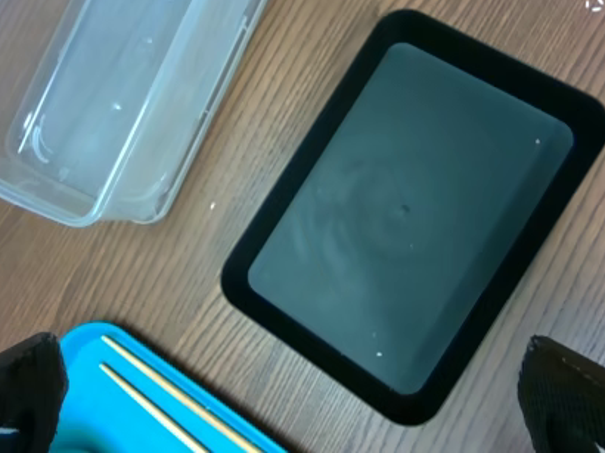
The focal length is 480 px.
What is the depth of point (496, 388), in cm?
35.7
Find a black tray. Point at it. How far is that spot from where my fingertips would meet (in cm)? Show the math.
Where the fingertips would meet: at (288, 361), depth: about 9.5 cm
Black tray: at (413, 217), depth: about 38.5 cm
Forward = object depth - fingertip depth = 38.5 - 9.5 = 29.0 cm
Right of the fingertips: about 10.0 cm
Down from the fingertips: about -0.9 cm
Distance = sqrt(forward^2 + right^2 + down^2) = sqrt(29.0^2 + 10.0^2 + (-0.9)^2) = 30.7 cm
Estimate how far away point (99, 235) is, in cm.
44.3
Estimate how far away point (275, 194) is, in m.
0.41
